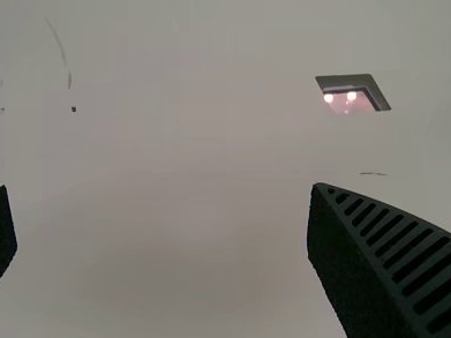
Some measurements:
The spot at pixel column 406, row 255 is 8.3 in above the table.
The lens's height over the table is 11.3 in.
